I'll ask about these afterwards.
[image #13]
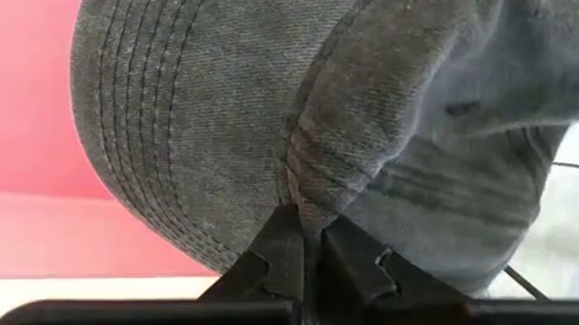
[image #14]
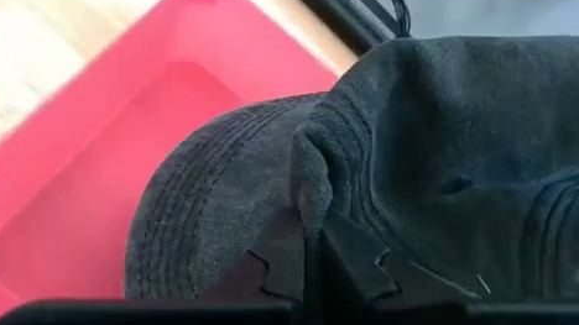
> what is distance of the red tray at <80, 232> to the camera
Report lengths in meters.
Roughly 0.198 m
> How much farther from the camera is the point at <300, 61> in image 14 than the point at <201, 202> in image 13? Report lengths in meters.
0.108 m
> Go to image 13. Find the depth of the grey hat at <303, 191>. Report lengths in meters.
Roughly 0.090 m
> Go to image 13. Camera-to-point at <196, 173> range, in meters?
Roughly 0.105 m
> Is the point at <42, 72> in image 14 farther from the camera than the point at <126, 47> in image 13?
Yes
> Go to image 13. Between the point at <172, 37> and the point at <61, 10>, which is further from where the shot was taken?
The point at <61, 10>
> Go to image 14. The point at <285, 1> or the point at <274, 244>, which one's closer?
The point at <274, 244>
